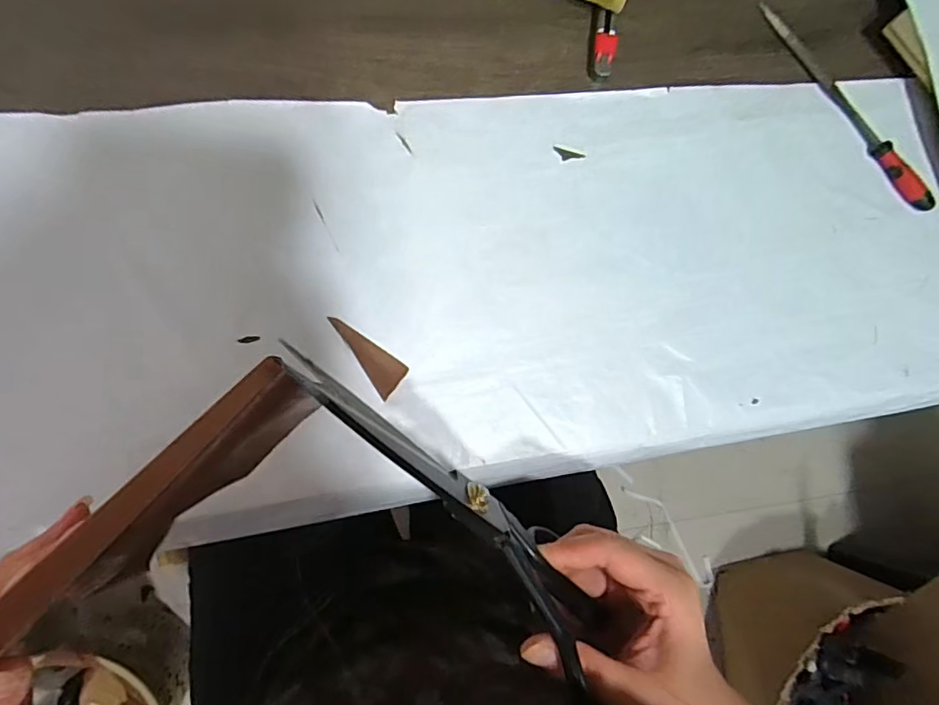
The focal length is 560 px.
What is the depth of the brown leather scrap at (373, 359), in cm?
35.6
